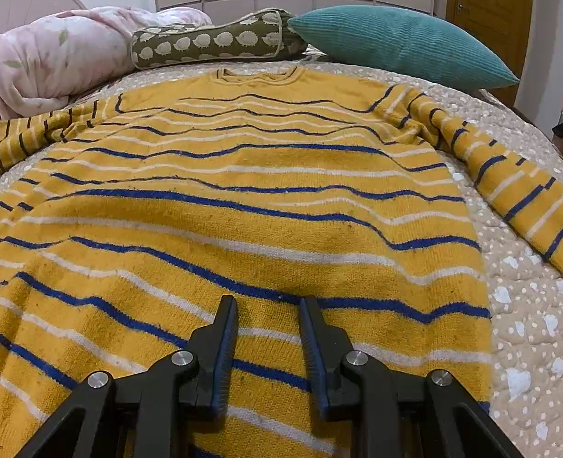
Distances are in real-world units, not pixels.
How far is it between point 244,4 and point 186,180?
2.183 m

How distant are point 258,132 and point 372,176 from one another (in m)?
0.101

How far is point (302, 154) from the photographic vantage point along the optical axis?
0.626ft

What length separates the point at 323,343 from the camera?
8.7 centimetres

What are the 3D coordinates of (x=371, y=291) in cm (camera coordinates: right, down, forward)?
(3.8, 2.6, 11.2)

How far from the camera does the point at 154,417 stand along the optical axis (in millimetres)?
52

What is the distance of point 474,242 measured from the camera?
5.07 inches

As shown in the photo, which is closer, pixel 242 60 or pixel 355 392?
pixel 355 392

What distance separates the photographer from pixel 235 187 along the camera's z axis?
0.171 m

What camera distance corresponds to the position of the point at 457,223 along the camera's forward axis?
0.463 feet

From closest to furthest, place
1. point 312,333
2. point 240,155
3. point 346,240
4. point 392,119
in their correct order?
point 312,333, point 346,240, point 240,155, point 392,119

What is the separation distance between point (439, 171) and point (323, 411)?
18.5 centimetres

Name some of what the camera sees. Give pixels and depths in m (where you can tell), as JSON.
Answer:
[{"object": "teal pillow", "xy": [401, 43], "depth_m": 0.372}, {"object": "yellow sweater", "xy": [226, 208], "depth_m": 0.141}, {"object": "sheep-print bolster", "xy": [212, 40], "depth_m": 0.475}, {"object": "quilted bedspread", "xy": [548, 351]}]

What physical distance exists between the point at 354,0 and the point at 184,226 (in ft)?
7.020

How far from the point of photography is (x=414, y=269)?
0.121 m

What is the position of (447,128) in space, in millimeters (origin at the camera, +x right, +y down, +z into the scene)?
(150, -90, 212)

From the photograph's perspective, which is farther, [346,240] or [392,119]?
[392,119]

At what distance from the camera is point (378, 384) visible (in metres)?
0.066
